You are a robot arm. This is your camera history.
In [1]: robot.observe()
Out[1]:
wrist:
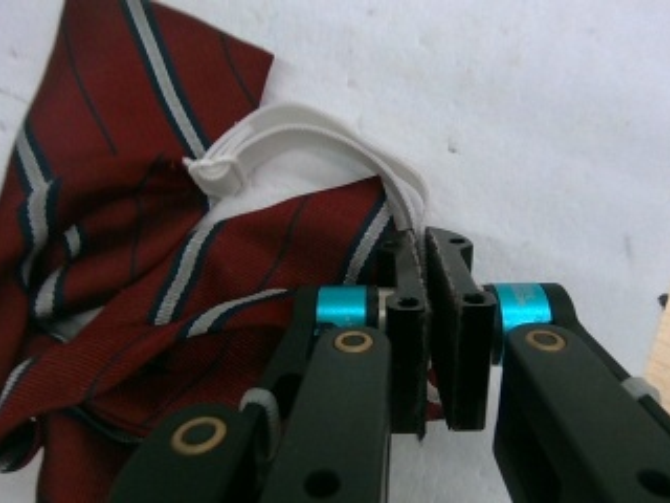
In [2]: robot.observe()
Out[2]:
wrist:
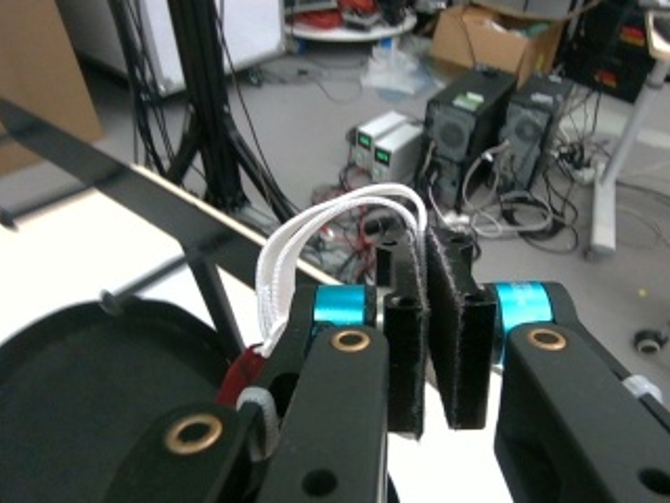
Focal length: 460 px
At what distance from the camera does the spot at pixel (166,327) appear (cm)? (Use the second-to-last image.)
10.7 centimeters.
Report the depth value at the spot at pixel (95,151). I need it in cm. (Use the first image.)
The depth is 11.8 centimeters.
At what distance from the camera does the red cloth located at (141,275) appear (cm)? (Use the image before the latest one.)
Around 11.5 centimeters.
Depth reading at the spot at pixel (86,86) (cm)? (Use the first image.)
That's 11.9 centimeters.
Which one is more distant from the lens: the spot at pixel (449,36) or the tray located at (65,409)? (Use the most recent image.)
The spot at pixel (449,36) is deeper.
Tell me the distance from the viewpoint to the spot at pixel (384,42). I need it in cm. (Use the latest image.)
Looks like 255.1 centimeters.
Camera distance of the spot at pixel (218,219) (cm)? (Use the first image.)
It's about 11.8 centimeters away.
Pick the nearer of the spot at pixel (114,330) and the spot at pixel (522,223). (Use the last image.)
Pretty sure it's the spot at pixel (114,330).
